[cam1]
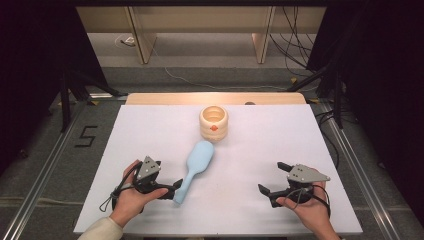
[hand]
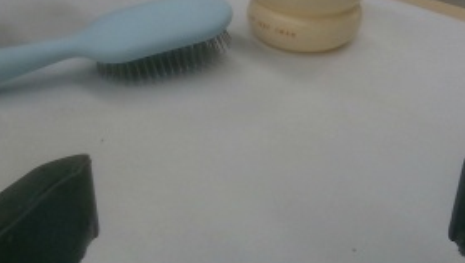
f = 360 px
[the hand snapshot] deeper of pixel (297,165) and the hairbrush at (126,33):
the hairbrush at (126,33)
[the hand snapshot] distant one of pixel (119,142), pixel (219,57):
pixel (219,57)
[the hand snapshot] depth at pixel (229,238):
7 in
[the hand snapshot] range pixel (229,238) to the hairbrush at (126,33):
7 in
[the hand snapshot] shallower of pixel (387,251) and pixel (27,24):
pixel (387,251)
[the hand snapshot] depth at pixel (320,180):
8 in
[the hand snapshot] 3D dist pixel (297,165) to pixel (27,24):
12 in
